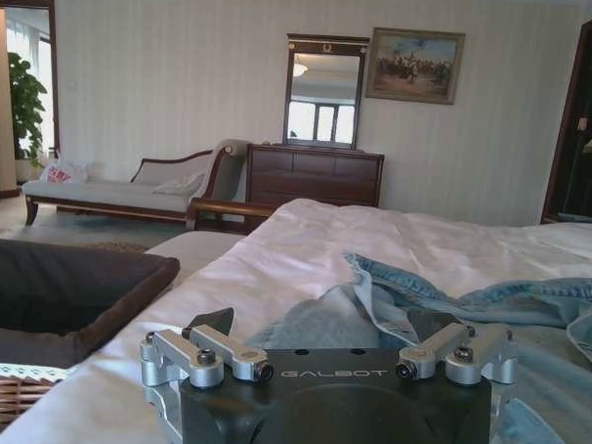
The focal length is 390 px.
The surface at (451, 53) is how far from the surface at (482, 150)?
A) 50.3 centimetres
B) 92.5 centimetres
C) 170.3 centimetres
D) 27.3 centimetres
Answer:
B
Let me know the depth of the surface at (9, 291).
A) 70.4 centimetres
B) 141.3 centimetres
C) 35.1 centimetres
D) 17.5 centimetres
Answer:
A
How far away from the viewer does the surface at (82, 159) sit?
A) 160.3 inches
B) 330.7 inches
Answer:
A
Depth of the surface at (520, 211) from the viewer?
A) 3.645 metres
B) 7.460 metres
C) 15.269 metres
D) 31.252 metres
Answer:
A
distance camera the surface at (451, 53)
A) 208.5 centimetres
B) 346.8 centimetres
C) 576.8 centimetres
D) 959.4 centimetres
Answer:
B
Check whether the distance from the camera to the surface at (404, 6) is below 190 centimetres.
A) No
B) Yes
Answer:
A
